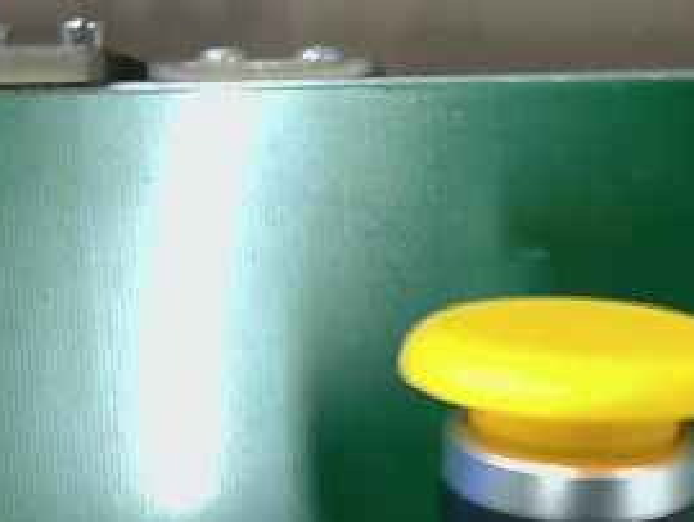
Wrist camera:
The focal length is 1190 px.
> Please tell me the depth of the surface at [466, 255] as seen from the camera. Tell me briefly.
About 18.0 centimeters from the camera.
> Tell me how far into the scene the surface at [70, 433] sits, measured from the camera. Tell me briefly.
Maybe 18.9 centimeters.
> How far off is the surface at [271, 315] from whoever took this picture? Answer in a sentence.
I'd estimate 18.4 centimeters.
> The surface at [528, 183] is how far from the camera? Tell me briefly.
17.8 centimeters, roughly.
